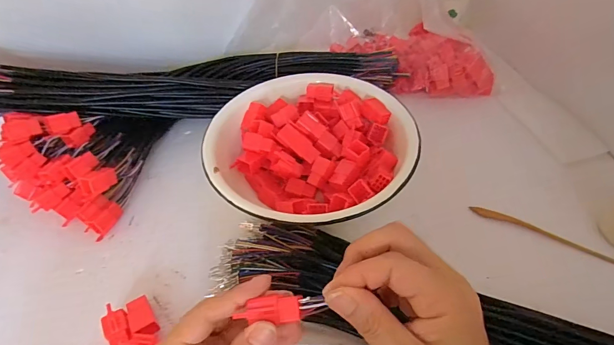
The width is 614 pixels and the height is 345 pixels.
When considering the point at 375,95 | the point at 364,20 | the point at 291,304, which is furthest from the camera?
the point at 364,20

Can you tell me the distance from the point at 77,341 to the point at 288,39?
1.550ft

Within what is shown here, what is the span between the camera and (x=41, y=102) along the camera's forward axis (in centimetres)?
41.0

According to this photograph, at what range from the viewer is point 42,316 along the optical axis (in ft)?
1.05

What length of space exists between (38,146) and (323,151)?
308 mm

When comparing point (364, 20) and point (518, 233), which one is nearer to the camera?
point (518, 233)

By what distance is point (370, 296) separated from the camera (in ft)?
0.64

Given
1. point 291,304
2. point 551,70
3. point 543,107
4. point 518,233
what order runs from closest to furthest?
point 291,304, point 518,233, point 543,107, point 551,70

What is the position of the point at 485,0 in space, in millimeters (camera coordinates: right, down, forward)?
(309, -297, 623)

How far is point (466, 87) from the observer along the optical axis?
473 millimetres

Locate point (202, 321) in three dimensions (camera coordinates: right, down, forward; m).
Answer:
(-0.061, 0.088, 0.212)

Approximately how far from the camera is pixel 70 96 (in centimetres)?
43.1

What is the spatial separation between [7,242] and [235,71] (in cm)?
33.4

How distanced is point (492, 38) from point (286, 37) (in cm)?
37.3

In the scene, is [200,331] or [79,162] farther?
[79,162]

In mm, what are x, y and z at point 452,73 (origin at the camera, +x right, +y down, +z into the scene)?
(191, -131, 474)

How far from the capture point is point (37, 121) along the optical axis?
1.289ft

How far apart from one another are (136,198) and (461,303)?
35.1cm

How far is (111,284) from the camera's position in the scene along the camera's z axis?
1.112ft

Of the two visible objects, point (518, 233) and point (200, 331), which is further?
point (518, 233)

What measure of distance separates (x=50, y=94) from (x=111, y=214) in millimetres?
172

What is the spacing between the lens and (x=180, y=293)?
32.6 cm

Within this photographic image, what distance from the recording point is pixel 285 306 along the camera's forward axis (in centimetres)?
20.6
